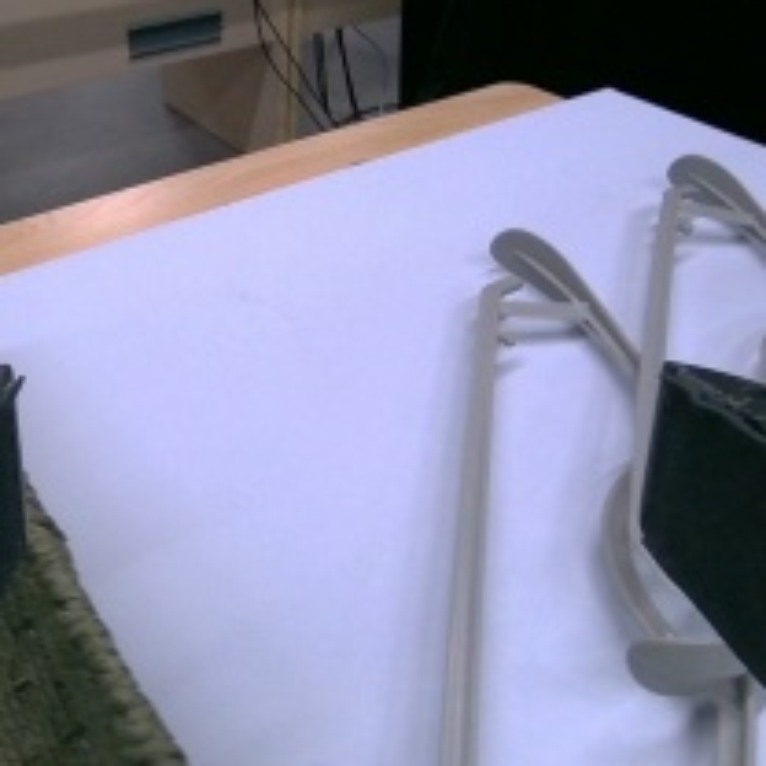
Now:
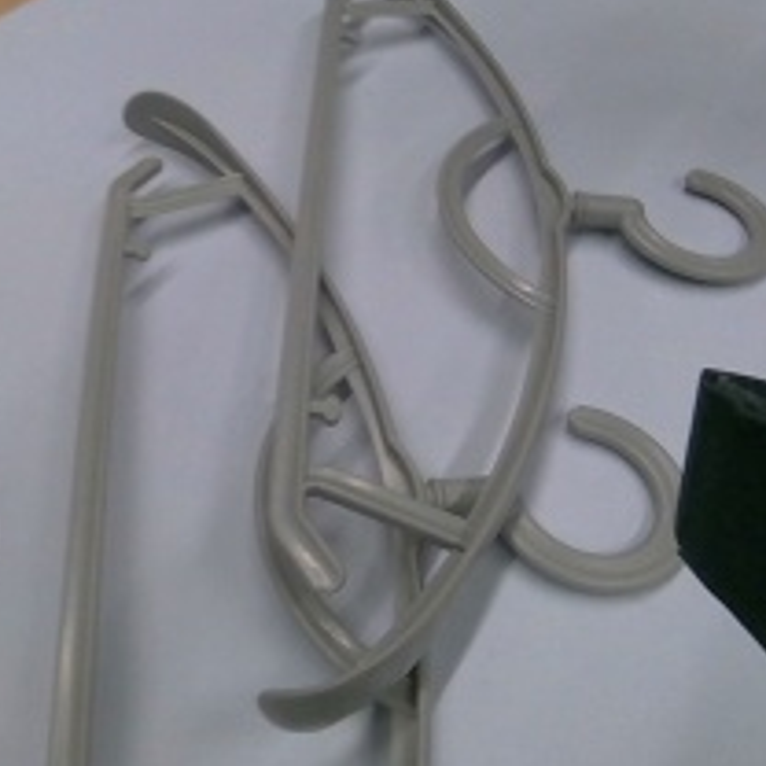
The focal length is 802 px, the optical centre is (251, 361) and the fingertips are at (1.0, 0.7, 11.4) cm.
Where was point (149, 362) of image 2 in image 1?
[504, 421]
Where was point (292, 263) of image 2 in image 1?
[639, 373]
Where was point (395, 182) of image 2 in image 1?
[715, 344]
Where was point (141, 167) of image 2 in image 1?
[509, 281]
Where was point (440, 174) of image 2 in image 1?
[763, 342]
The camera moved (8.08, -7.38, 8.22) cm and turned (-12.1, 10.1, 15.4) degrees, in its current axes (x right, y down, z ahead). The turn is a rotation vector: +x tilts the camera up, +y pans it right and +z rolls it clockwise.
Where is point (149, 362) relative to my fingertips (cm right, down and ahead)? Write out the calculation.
Match in image 1: (504, 421)
Lens distortion: small
Corrected for the turn = (504, 421) rotated by (12.1, -10.1, -15.4) degrees = (343, 204)
Parallax in x = 343 - 149 = 194 px
Pixels from centre = 343 - 251 = 92 px
Depth = (focal length × move right - pixels from centre × move ahead) / parallax = (802 × 8.08 - 92 × 8.22) / 194 = (6480.16 - 756.24) / 194 = 5723.92 / 194 = 29.5 cm
Right of the camera = (x - centre x) × depth / focal length = (149 - 251) × 29.5 / 802 = -3.8 cm
Down from the camera = (y - centre y) × depth / focal length = (362 - 361) × 29.5 / 802 = 0.0 cm
Offset = (right, down, depth) - fingertips = (-3.8, 0.0, 29.5) - (1.0, 0.7, 11.4) = (-4.8, -0.7, 18.1) cm
If I closed now, would that point be between the fingertips? no
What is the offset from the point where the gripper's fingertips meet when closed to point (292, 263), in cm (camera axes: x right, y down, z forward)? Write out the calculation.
Match in image 1: (639, 373)
Lens distortion: small
Corrected for the turn = (639, 373) rotated by (12.1, -10.1, -15.4) degrees = (454, 125)
Parallax in x = 454 - 292 = 162 px
Pixels from centre = 454 - 251 = 203 px
Depth = (focal length × move right - pixels from centre × move ahead) / parallax = (802 × 8.08 - 203 × 8.22) / 162 = (6480.16 - 1668.66) / 162 = 4811.5 / 162 = 29.7 cm
Right of the camera = (x - centre x) × depth / focal length = (292 - 251) × 29.7 / 802 = 1.5 cm
Down from the camera = (y - centre y) × depth / focal length = (263 - 361) × 29.7 / 802 = -3.6 cm
Offset = (right, down, depth) - fingertips = (1.5, -3.6, 29.7) - (1.0, 0.7, 11.4) = (0.5, -4.3, 18.3) cm
If I closed now, would that point be between the fingertips? no
